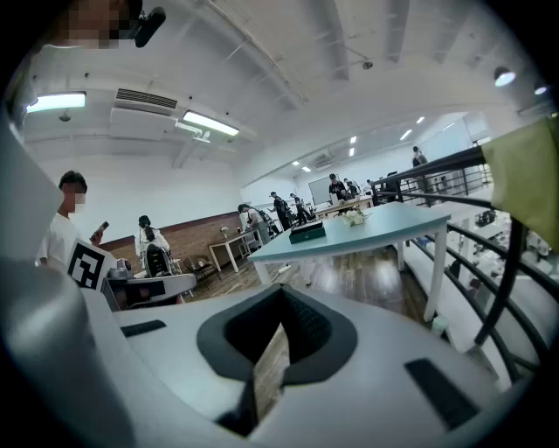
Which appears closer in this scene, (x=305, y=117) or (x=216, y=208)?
(x=305, y=117)

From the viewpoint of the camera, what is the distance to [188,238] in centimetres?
265.1

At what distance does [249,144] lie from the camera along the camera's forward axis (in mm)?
3609

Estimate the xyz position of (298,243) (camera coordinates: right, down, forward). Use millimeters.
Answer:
(116, 142, 837)

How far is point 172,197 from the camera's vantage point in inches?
96.64

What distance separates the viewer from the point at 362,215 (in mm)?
814

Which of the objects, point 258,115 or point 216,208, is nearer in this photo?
point 258,115

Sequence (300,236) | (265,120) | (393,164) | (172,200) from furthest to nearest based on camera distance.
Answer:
(393,164)
(265,120)
(172,200)
(300,236)

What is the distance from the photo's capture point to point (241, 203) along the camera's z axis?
164.87 inches

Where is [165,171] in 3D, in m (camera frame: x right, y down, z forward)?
(-2.623, -1.155, 2.351)

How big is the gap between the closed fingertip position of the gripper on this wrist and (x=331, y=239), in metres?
0.666

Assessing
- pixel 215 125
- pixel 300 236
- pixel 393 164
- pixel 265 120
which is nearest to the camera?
pixel 300 236

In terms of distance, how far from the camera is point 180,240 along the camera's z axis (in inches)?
98.15

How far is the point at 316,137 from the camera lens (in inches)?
107.86

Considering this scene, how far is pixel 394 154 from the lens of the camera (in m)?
3.894

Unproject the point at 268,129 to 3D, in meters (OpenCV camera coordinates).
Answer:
(-0.325, -2.541, 3.235)

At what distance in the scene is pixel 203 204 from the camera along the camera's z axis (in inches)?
121.72

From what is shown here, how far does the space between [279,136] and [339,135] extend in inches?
59.57

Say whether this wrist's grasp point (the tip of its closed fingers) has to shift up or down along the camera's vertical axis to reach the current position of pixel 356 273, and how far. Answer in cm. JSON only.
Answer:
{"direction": "down", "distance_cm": 57.8}

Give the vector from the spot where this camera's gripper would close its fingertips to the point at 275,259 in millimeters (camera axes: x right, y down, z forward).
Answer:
(-22, 181, 692)

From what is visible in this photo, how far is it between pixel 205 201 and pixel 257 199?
2.017m

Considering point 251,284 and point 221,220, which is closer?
point 251,284

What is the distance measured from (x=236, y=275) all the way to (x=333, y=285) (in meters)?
1.956

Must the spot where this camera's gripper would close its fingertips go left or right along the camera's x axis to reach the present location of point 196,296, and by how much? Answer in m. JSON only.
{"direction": "left", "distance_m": 1.480}

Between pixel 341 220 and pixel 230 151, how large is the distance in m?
3.744

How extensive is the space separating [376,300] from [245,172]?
163.83 inches

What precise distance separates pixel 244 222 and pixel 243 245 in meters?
0.744
